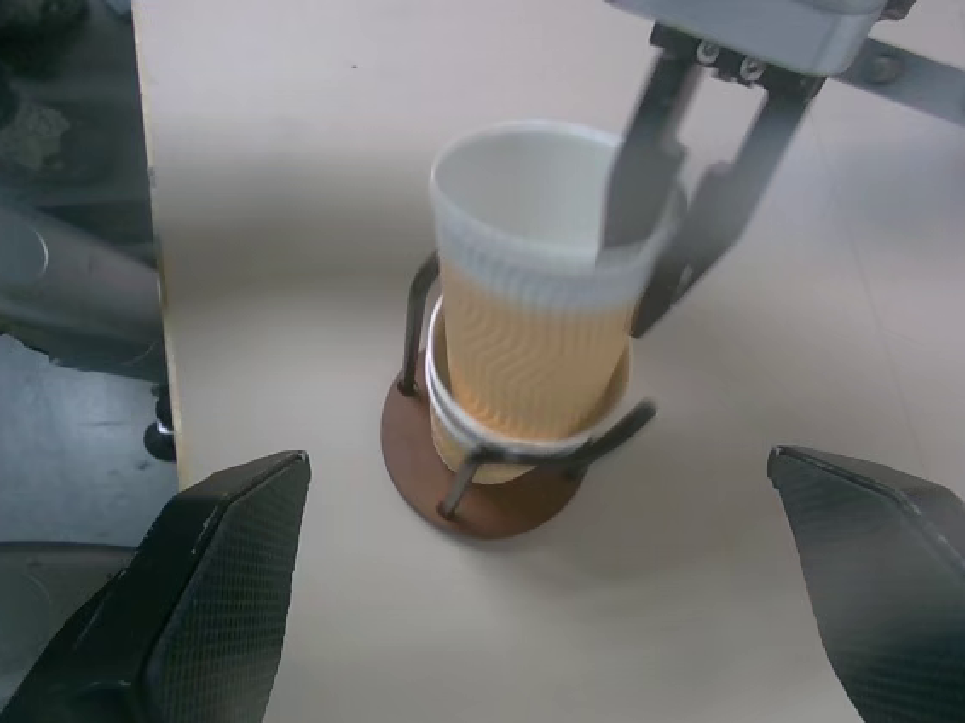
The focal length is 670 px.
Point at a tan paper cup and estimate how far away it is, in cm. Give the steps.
Pixel: (541, 306)
Edges: (438, 238), (631, 314)
Span in pixels = sqrt((631 - 438)**2 + (314 - 238)**2) = 207 px
Physical span ~ 6.1 cm
Depth = focal length * physical span / span in pixels = 670 * 6.1 / 207 = 19.7 cm
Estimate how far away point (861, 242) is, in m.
0.41
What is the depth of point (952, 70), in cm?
15.4
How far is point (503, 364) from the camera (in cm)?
21.1
